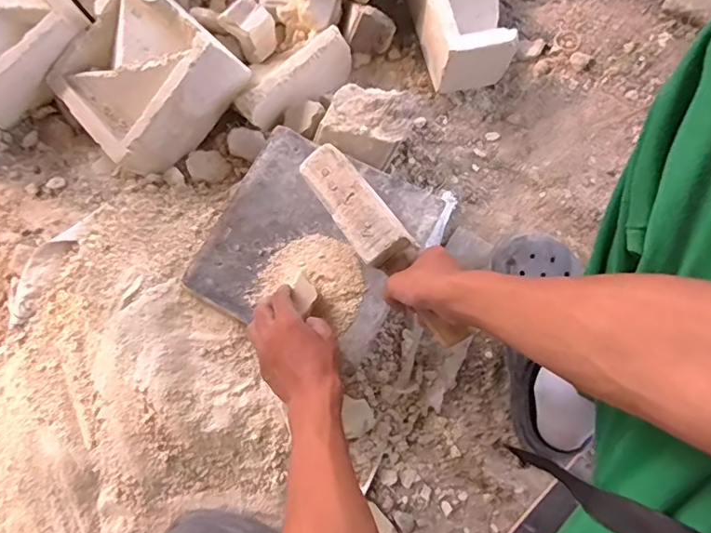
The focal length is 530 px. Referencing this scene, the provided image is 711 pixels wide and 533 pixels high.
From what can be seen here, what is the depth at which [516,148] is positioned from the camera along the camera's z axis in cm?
75.9

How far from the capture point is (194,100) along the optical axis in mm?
684

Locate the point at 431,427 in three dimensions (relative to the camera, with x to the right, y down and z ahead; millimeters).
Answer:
(95, 202, 667)

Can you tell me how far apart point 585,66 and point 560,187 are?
0.189 metres

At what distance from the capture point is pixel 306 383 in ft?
1.613

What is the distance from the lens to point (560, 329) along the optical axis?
1.122 feet

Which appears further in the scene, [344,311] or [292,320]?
[344,311]

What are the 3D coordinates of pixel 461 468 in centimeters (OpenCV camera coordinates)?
(12.9, 24.8, 65.3)

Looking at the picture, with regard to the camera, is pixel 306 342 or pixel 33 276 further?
pixel 33 276

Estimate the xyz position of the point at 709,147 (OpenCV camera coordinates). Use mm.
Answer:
(203, -68, 307)

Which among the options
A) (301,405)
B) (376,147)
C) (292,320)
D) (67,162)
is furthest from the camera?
(67,162)

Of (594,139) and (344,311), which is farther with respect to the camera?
(594,139)

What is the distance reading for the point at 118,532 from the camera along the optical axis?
22.53 inches

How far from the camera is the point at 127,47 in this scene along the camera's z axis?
694mm

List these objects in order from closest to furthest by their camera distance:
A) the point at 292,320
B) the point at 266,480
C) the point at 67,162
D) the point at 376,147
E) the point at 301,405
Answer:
the point at 301,405 < the point at 292,320 < the point at 266,480 < the point at 376,147 < the point at 67,162

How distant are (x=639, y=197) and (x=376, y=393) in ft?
1.263

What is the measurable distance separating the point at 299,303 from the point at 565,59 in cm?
52.8

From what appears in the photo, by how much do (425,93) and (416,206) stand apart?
0.226m

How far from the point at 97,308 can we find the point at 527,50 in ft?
2.261

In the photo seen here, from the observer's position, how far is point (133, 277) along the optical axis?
0.647m

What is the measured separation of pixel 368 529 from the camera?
0.349m

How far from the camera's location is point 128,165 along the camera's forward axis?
0.678 metres

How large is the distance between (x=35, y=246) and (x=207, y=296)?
0.261 meters
